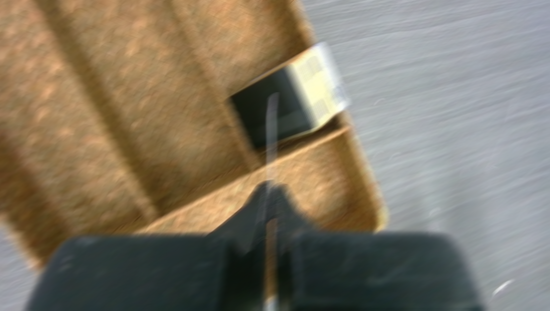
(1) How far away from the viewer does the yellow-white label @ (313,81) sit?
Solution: 8.4 inches
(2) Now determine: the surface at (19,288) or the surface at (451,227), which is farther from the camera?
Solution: The surface at (451,227)
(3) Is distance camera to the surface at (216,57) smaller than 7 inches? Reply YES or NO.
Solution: NO
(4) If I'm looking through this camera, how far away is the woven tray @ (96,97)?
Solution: 8.3 inches
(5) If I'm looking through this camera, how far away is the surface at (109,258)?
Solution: 1.3 inches
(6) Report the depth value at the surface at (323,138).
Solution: 9.0 inches
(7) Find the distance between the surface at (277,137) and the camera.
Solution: 9.4 inches
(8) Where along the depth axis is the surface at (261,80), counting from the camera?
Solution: 8.9 inches
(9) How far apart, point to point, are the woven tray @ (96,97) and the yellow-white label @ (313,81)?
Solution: 6.5 inches
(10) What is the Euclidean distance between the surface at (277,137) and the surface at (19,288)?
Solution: 10.2 inches
